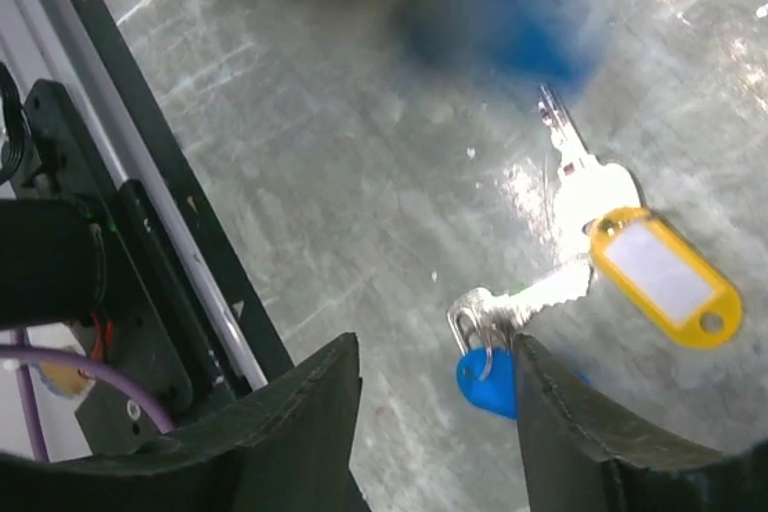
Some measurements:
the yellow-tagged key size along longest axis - 48 mm
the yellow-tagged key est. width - 22 mm
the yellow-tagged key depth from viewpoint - 152 mm
